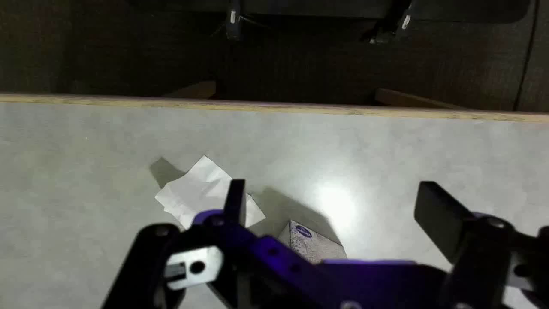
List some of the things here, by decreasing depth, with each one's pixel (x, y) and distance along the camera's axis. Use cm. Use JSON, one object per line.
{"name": "white paper napkin", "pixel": [205, 187], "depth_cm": 50.7}
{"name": "white tissue box", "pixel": [313, 246], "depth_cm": 48.7}

